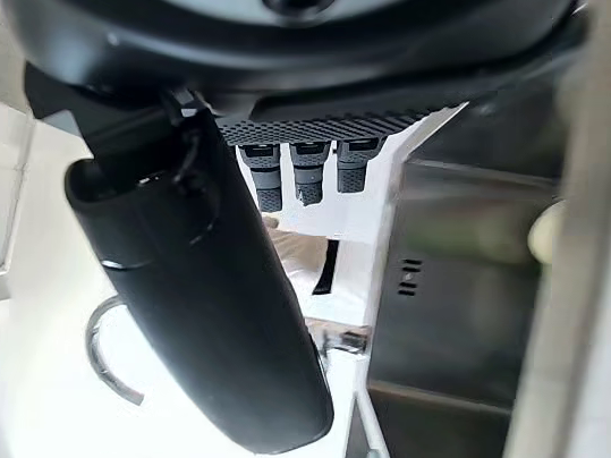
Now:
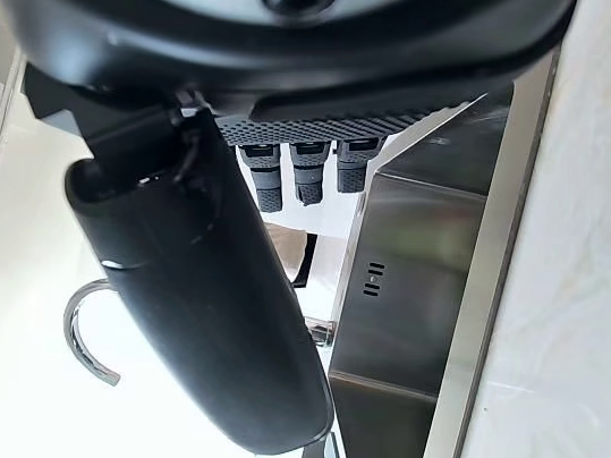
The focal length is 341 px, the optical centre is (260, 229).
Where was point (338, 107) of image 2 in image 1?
on the gripper
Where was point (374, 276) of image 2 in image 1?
[410, 273]
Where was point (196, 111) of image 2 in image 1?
on the gripper
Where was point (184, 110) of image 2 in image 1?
on the gripper
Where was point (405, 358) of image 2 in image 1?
[450, 364]
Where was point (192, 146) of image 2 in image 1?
on the gripper
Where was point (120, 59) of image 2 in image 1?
on the gripper
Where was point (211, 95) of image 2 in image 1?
on the gripper
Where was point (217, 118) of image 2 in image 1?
on the gripper
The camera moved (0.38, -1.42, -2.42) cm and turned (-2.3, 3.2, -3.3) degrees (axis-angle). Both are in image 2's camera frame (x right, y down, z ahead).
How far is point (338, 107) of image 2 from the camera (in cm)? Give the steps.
In image 1: it moves with the camera, so can't triangulate
Depth ≈ 6.1 cm
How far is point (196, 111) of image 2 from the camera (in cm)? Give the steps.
In image 1: it moves with the camera, so can't triangulate
Depth ≈ 6.2 cm
